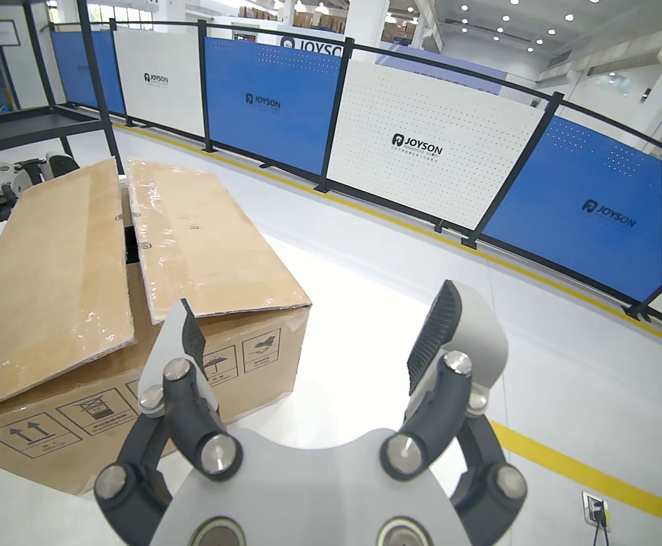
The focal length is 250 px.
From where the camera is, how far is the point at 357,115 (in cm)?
208.5

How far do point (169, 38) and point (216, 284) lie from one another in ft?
11.175

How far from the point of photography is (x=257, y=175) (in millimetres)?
2355

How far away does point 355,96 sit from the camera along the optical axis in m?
2.012

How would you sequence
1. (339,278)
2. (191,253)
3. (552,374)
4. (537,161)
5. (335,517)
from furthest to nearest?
(537,161) → (552,374) → (339,278) → (191,253) → (335,517)

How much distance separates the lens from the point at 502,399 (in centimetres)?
101.4

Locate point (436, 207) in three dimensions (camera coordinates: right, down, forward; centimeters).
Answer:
(99.6, -58.9, 221.4)

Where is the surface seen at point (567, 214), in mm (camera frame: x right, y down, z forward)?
(1865, -459, 1799)

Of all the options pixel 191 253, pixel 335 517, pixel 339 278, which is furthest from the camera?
pixel 339 278

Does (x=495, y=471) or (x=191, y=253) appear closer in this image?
(x=495, y=471)

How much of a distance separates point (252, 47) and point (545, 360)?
315.9cm

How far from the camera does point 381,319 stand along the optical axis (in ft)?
1.400

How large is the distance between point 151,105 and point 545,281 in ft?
14.127

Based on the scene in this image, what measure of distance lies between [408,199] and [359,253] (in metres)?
0.973

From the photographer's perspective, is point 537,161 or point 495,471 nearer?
point 495,471

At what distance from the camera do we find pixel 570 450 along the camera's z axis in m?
0.879

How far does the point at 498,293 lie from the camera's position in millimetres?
1611

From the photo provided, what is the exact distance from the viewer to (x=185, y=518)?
4.6 centimetres

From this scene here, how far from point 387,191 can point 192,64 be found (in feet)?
7.580

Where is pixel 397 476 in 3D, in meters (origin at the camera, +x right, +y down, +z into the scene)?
(0.015, 0.043, 0.052)

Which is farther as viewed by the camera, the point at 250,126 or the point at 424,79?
the point at 250,126

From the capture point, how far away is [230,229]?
0.865 ft

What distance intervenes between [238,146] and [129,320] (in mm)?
3024
